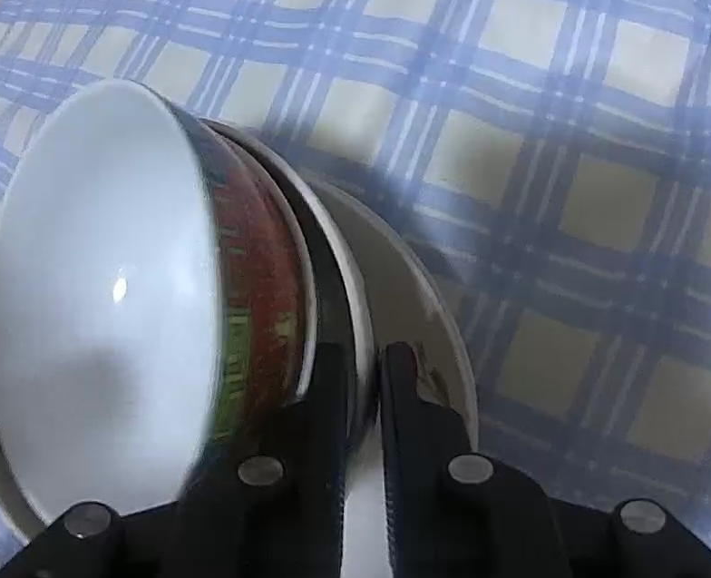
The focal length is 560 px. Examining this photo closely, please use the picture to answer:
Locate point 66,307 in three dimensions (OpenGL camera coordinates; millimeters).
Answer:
(-88, -8, -155)

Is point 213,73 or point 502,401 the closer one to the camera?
point 502,401

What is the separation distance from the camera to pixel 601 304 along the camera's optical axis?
16.2 centimetres

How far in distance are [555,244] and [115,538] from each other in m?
0.15

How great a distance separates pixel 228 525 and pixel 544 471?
12.1 cm

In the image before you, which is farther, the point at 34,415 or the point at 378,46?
the point at 378,46

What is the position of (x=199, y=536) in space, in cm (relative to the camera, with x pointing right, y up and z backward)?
(-2.0, -3.3, -6.7)

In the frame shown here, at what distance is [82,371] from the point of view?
155 mm

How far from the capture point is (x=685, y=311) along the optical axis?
0.497 ft

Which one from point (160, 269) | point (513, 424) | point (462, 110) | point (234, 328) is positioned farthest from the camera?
point (462, 110)

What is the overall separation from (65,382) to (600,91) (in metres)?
0.20

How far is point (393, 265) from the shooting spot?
15.2 cm

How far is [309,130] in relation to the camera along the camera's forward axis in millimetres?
205

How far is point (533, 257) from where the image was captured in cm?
17.2

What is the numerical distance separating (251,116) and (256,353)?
14.4cm

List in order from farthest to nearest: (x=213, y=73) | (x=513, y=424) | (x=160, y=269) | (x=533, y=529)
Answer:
(x=213, y=73) > (x=513, y=424) > (x=160, y=269) > (x=533, y=529)

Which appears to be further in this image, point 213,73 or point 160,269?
point 213,73

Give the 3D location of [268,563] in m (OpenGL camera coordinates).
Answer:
(-0.012, -0.038, -0.069)

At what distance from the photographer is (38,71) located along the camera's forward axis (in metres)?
0.29

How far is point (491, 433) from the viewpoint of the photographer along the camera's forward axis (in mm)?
170

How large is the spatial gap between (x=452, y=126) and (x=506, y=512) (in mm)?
147

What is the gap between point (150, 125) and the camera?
11.9cm

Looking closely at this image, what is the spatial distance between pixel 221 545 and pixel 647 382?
5.41 inches
